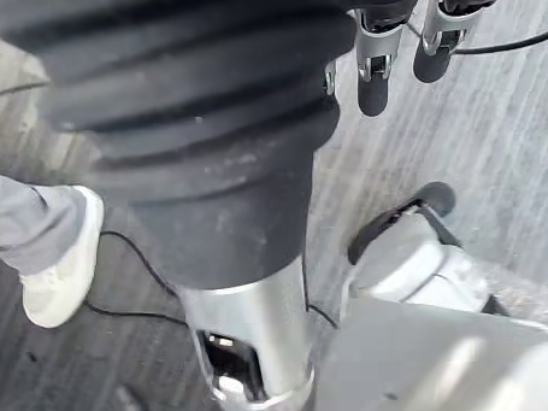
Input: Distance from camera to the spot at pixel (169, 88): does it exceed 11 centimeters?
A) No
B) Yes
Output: A
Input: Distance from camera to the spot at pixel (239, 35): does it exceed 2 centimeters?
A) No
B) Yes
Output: B
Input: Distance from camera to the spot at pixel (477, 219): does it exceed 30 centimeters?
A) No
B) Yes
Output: B
